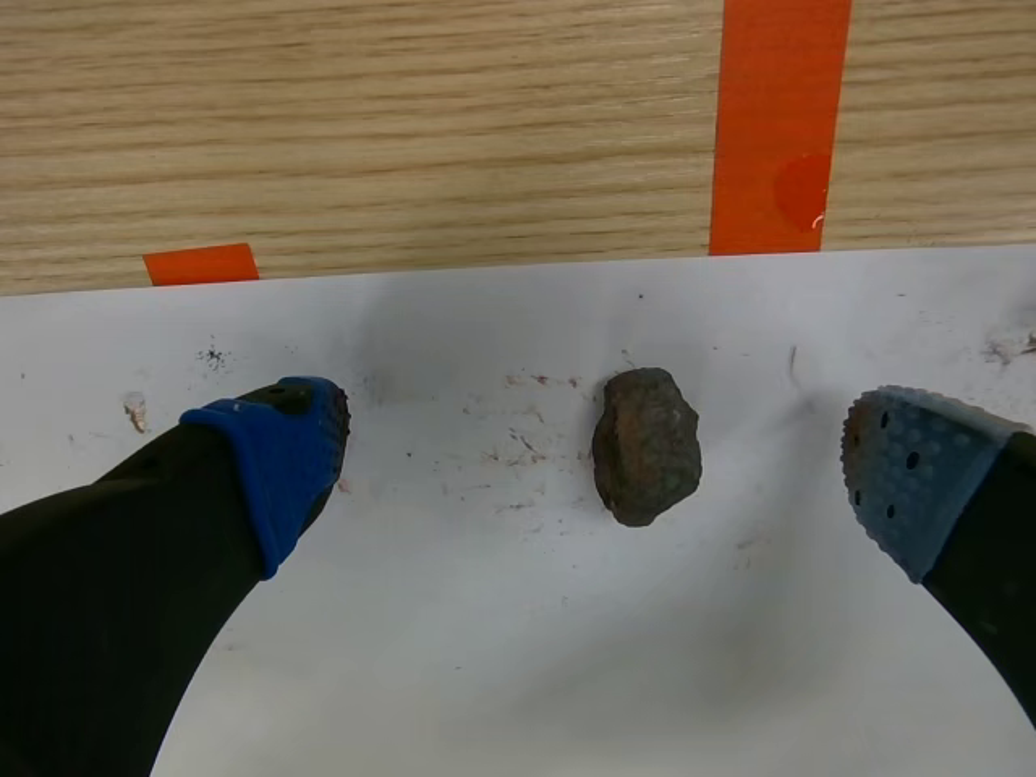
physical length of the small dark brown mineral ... 30 mm
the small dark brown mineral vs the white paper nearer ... the small dark brown mineral
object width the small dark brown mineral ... 20 mm
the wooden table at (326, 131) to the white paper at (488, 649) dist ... 120 mm
